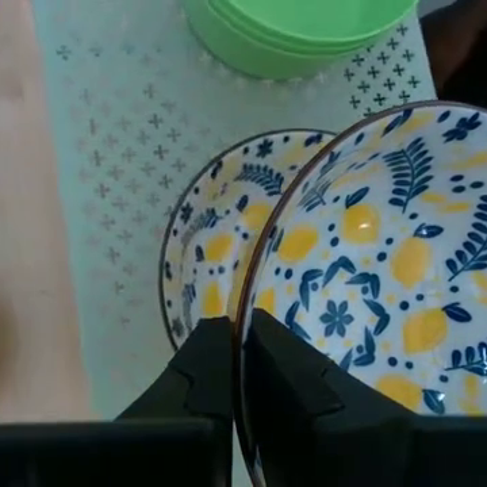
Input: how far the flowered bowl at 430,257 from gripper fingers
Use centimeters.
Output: Around 8.1 cm to the flowered bowl at 430,257.
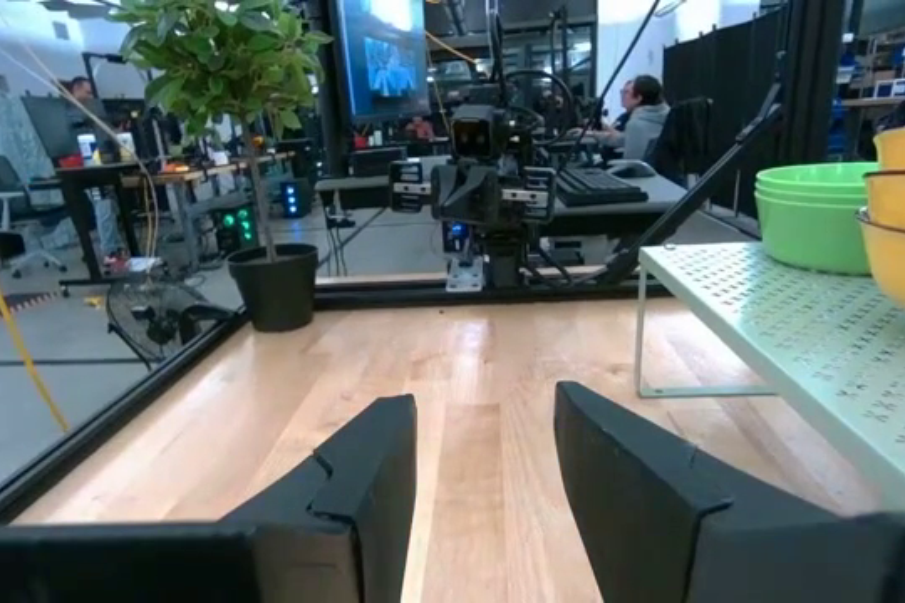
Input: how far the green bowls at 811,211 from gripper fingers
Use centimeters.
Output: Around 33.5 cm to the green bowls at 811,211.
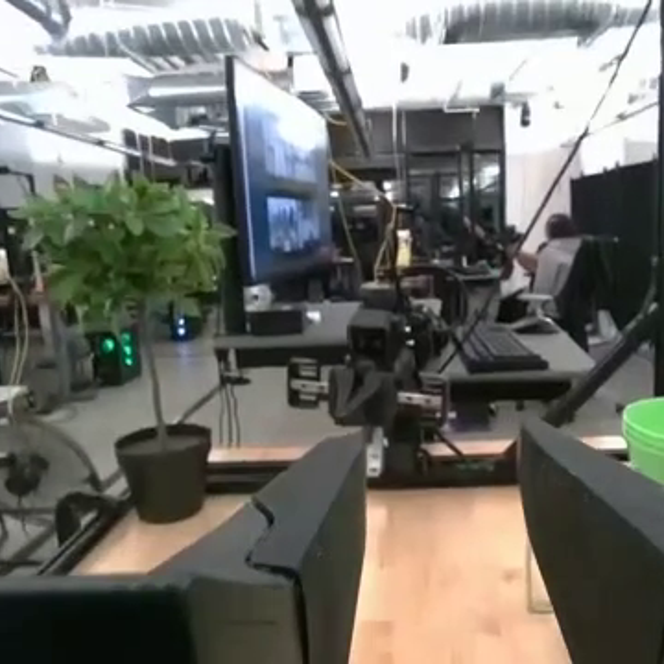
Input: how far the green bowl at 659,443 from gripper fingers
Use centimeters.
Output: Around 37.0 cm to the green bowl at 659,443.
